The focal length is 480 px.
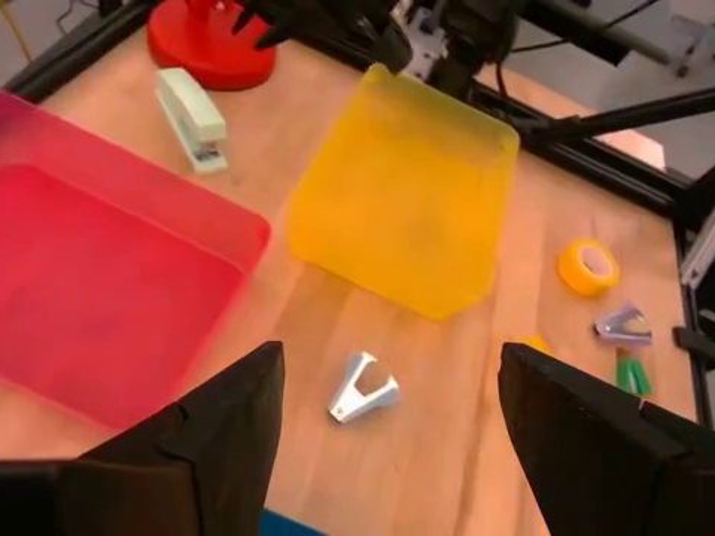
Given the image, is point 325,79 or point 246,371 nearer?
point 246,371

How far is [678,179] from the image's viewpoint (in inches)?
26.67

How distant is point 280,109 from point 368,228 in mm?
183

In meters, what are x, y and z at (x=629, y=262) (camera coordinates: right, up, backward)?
(0.328, 0.006, -0.590)

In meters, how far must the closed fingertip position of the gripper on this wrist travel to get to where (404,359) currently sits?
0.32

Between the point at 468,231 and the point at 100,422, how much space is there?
390 mm

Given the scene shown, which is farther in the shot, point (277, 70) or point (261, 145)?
point (277, 70)

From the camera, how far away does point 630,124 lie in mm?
588

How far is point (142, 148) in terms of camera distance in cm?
46.1

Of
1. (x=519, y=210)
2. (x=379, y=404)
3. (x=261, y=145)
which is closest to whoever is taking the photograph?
(x=379, y=404)

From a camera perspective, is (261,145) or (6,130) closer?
(6,130)

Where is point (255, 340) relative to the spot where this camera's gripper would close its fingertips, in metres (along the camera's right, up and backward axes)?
(-0.090, -0.039, -0.282)

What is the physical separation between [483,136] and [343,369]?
324 mm

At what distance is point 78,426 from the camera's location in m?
0.32

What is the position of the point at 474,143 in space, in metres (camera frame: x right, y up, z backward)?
(0.136, 0.145, -0.570)

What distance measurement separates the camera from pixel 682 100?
55.8 cm

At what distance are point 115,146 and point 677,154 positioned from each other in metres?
2.69

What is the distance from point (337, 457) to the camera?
0.36m

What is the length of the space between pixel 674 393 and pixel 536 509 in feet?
0.73

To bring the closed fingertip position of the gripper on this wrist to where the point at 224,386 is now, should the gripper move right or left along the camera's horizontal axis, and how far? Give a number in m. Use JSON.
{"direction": "left", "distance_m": 0.029}

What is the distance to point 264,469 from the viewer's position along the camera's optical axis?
8.8 cm

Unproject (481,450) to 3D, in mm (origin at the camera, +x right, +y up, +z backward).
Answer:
(103, -151, -399)

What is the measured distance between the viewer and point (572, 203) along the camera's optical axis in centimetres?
62.0

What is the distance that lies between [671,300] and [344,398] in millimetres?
436

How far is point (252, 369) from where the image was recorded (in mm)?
88

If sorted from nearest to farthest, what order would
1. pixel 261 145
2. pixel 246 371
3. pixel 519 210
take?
pixel 246 371, pixel 261 145, pixel 519 210

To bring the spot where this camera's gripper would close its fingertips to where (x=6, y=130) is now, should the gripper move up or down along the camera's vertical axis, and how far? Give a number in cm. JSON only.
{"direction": "up", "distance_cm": 13.4}
